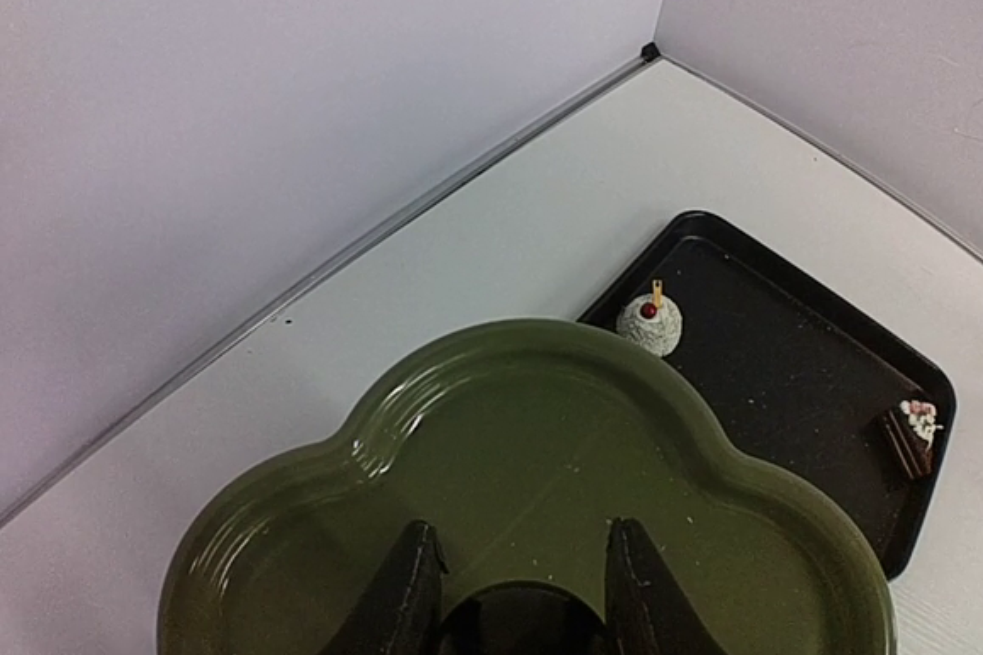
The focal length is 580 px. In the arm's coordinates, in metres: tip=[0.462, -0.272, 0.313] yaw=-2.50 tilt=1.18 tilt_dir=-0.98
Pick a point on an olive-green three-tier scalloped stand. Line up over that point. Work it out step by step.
Olive-green three-tier scalloped stand: pixel (561, 447)
Spot straight below the gripper: (479, 639)
Error right in the picture ≈ 0.017 m
Error up in the picture ≈ 0.044 m
Picture right, in the arm's axes = (cos(yaw), sin(yaw)) = (cos(-2.50), sin(-2.50)) = (-0.801, -0.598)
Picture up, in the arm's axes = (-sin(yaw), cos(yaw)) = (0.598, -0.801)
Move = error right × picture right + error up × picture up = 0.017 × (-0.801, -0.598) + 0.044 × (0.598, -0.801) = (0.013, -0.045) m
Target = tip + move = (0.462, -0.272) + (0.013, -0.045) = (0.475, -0.317) m
Distance to move = √(0.013² + (-0.045)²) = 0.047 m
Lined up before the move (within 0.02 m)? 0.047 ≥ 0.02, so no
